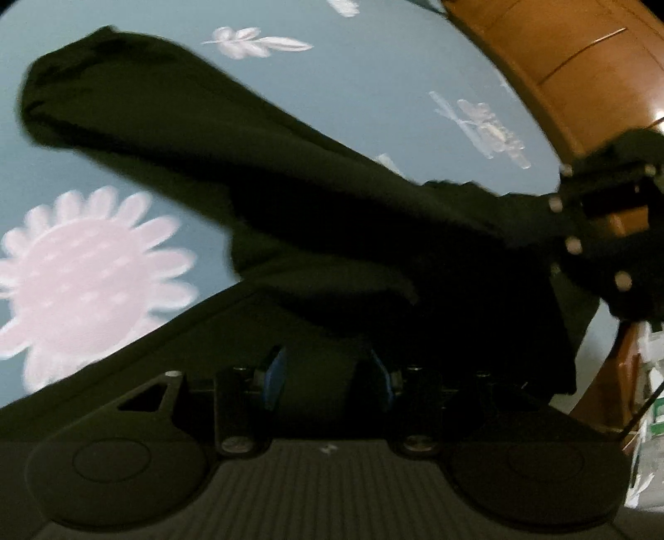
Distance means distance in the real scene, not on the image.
The straight-line distance between the point at (209, 329) and the point at (441, 83) is 19.6 inches.
The depth at the point at (286, 325) is 6.8 inches.
In camera coordinates, the point at (139, 266) has a depth of 6.1 inches.
From where the picture was taken, the point at (511, 177) is about 15.1 inches away.
